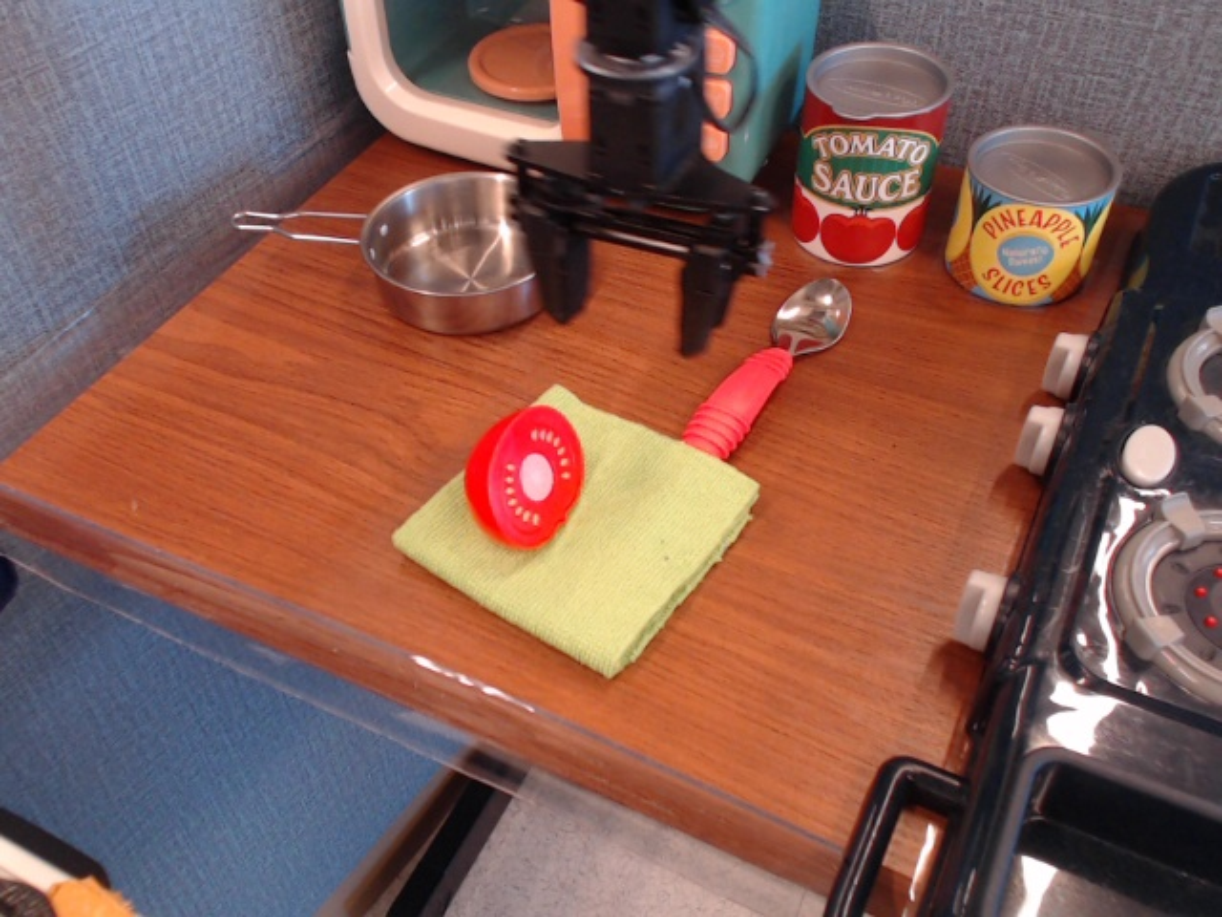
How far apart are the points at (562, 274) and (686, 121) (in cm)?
7.6
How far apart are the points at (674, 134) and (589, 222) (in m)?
0.049
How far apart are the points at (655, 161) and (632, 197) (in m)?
0.016
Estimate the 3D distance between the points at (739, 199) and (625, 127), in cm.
4.6
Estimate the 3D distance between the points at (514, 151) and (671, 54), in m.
0.077
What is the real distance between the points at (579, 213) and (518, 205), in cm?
2.6
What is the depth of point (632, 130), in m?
0.391
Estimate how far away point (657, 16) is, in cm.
36.3
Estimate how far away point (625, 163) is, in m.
0.400
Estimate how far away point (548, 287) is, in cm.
44.8
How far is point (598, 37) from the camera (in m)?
0.375
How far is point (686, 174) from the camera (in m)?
0.413
